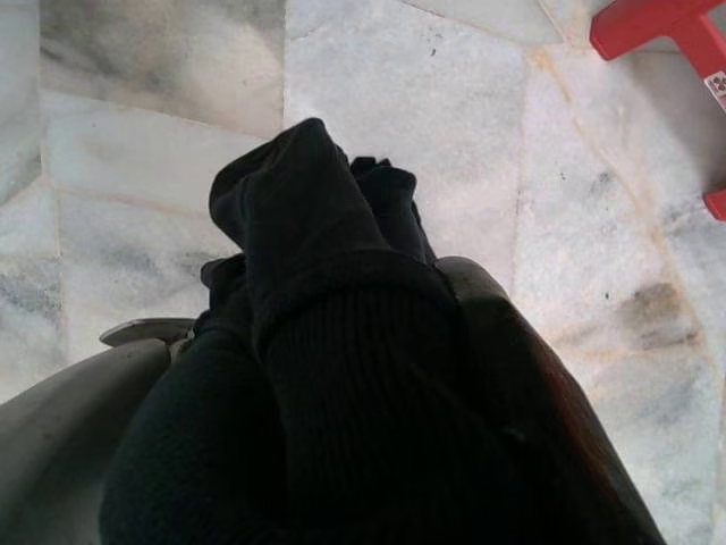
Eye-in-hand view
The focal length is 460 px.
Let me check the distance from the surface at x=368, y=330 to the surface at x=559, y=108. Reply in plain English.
distance from the surface at x=368, y=330 to the surface at x=559, y=108 is roughly 25.5 inches
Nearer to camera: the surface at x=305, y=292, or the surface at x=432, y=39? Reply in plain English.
Between the surface at x=305, y=292 and the surface at x=432, y=39, the lens is nearest to the surface at x=305, y=292.
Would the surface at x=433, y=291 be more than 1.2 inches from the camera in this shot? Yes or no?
Yes.
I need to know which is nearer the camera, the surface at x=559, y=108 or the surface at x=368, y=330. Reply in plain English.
Between the surface at x=368, y=330 and the surface at x=559, y=108, the nearer to the camera turns out to be the surface at x=368, y=330.
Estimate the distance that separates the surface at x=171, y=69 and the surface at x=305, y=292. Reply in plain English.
The actual distance between the surface at x=171, y=69 and the surface at x=305, y=292 is close to 23.3 inches.
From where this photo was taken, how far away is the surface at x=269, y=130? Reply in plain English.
The z-distance from the camera to the surface at x=269, y=130 is 22.5 inches.
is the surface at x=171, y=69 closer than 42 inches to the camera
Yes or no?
Yes.
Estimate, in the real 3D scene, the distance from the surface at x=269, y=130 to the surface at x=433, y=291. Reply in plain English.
The distance from the surface at x=269, y=130 to the surface at x=433, y=291 is 21.7 inches.
